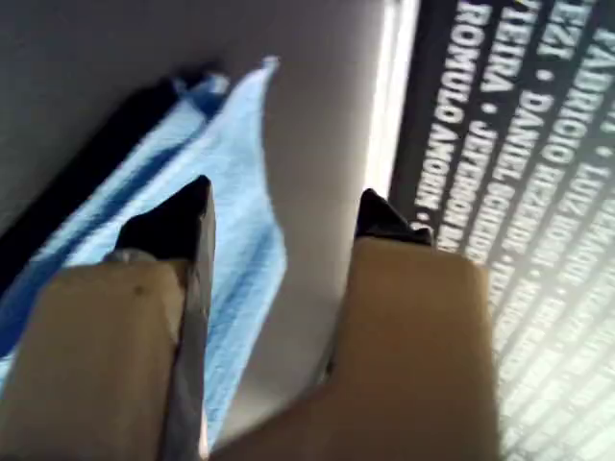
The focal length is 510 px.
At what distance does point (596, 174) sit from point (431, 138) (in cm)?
19.5

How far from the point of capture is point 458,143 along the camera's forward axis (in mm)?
643

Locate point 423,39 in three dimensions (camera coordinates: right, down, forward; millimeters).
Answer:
(152, -222, 563)

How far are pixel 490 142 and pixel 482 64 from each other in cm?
10.5

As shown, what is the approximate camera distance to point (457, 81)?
0.582m

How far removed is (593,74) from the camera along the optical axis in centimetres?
51.7

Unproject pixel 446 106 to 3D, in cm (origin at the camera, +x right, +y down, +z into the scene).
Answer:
(19.3, -16.0, 61.1)

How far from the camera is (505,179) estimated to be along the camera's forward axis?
65.3 cm

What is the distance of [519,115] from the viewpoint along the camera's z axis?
58.2cm

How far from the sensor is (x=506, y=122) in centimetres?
59.5

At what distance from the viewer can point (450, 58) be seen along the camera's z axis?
0.566 m

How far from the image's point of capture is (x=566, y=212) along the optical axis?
25.63 inches

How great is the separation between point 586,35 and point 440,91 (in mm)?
156

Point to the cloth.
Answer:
(230, 172)

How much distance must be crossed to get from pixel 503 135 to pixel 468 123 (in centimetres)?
4.3
